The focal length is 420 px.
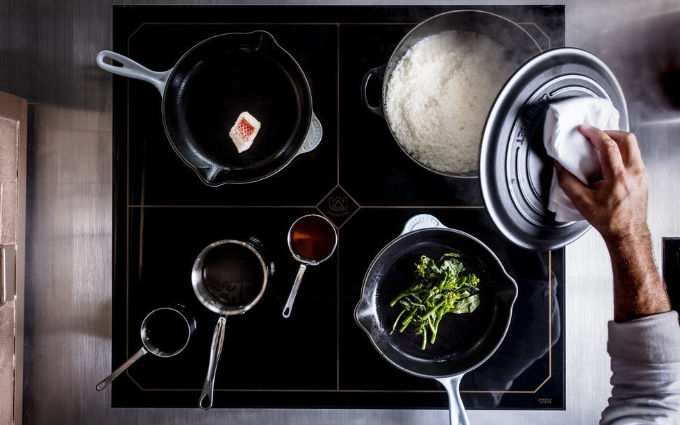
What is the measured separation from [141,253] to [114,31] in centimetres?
53

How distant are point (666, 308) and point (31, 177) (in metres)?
1.42

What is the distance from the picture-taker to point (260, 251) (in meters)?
0.95

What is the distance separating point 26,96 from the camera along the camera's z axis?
1.03 meters

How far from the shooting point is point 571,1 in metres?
0.99

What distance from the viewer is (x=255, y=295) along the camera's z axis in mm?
970

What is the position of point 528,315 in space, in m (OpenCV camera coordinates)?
(0.45, 0.25, 1.00)

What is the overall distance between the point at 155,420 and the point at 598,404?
1.08 m

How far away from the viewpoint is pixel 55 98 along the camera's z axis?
1.03 m

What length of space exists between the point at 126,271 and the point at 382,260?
0.61 m

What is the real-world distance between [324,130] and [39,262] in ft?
2.53

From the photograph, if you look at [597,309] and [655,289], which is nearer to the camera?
[655,289]

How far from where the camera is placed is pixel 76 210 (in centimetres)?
103

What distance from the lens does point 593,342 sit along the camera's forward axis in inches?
39.6

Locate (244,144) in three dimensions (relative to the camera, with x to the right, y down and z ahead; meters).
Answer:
(-0.22, -0.16, 0.97)

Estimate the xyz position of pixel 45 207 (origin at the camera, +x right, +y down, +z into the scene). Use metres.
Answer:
(-0.72, -0.01, 1.03)

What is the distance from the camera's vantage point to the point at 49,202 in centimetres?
103

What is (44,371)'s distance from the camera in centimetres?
104

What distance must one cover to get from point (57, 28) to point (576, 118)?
1.17m
